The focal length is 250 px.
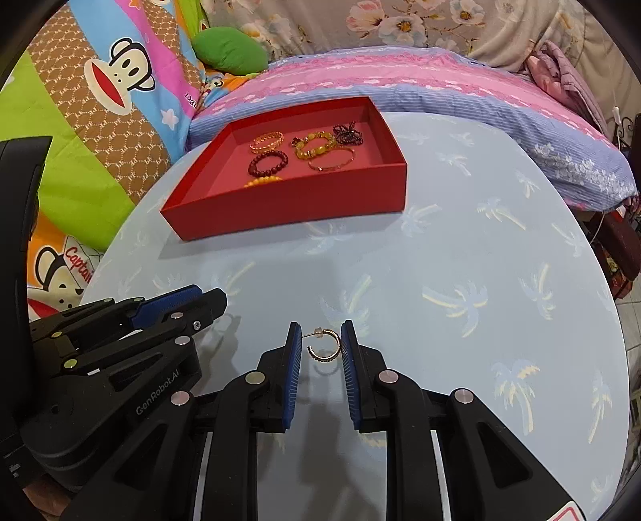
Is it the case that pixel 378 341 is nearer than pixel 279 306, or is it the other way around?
pixel 378 341

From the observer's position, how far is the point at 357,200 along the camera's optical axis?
0.672ft

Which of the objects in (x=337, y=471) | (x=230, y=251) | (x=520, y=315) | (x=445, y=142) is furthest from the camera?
(x=445, y=142)

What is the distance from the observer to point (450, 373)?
13.0 centimetres

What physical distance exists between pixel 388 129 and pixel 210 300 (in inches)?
8.93

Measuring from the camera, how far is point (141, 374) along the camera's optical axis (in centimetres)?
6.6

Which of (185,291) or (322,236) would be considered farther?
(322,236)

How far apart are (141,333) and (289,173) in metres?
0.255

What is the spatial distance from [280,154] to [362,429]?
1.101 feet

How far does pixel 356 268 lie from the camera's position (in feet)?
0.619

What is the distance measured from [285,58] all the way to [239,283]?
123.0cm

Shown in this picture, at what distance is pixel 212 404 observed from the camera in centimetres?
6.9

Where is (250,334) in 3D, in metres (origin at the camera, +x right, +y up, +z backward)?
(-0.052, -0.047, -0.173)

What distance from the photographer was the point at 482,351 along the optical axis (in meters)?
0.132

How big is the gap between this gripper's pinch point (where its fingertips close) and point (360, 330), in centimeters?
4.0

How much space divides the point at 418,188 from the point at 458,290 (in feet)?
0.397

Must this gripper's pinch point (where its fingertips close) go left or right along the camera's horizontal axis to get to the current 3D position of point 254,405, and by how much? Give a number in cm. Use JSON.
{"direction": "left", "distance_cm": 2.3}

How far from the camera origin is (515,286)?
5.92 inches

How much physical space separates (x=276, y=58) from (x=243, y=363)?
1297 mm

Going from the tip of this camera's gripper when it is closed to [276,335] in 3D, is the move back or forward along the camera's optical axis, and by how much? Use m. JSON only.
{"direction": "forward", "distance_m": 0.040}

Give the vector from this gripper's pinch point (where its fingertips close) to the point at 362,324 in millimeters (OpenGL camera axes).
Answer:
(26, 0, -33)

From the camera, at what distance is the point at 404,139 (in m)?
0.297

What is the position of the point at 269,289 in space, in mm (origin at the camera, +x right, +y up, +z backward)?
(-41, -15, -193)

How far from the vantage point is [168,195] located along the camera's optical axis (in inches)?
13.27

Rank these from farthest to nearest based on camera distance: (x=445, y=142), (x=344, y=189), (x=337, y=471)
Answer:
(x=445, y=142)
(x=344, y=189)
(x=337, y=471)

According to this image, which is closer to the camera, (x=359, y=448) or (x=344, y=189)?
(x=359, y=448)

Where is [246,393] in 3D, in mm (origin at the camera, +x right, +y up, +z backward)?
(-23, -39, -68)
